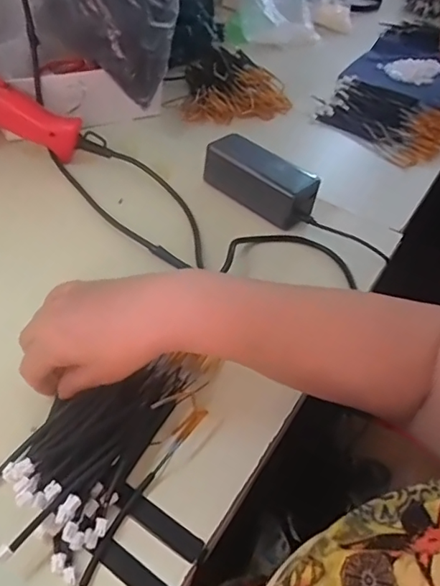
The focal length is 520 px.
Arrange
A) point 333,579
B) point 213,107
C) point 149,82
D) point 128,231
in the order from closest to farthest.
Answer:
1. point 333,579
2. point 128,231
3. point 149,82
4. point 213,107

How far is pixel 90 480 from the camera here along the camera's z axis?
334 mm

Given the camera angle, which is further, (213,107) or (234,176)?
(213,107)

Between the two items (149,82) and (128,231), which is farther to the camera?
(149,82)

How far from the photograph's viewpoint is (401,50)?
3.258 ft

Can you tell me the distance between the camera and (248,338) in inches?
13.22

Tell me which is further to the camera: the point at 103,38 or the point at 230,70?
the point at 230,70

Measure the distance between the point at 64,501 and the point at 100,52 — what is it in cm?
51.4

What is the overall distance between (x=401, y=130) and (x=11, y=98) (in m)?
0.534

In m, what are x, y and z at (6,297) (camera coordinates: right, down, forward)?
(-0.199, 0.004, 0.470)

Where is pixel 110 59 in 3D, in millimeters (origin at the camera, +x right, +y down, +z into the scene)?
(-134, -284, 608)

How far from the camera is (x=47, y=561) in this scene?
1.033 feet

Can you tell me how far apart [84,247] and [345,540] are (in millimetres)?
372

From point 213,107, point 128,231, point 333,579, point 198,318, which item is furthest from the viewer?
point 213,107

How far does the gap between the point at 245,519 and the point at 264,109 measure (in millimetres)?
601

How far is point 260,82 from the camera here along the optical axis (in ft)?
2.584

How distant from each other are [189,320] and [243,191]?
0.299 meters

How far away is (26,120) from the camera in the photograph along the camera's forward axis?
569mm

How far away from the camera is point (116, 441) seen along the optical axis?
0.354 metres

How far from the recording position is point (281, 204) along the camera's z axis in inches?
22.11

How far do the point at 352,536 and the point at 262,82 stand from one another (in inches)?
27.13

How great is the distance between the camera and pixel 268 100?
778 mm

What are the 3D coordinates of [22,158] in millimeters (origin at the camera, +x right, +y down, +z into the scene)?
(-243, -166, 613)
